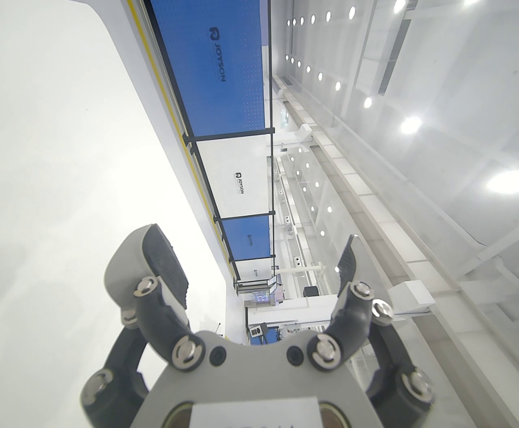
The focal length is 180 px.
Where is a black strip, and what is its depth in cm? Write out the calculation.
Position in the image: (265, 131)
Edges: (188, 140), (274, 130)
Apparent span = sqrt((274 - 188)^2 + (140 - 130)^2) = 87 px
Actual span ≈ 106.6 cm
Distance = focal length * actual span / apparent span = 180 * 106.6 / 87 = 220.6 cm
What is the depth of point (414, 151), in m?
3.29
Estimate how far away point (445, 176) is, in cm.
288.6
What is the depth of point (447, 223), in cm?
301.0
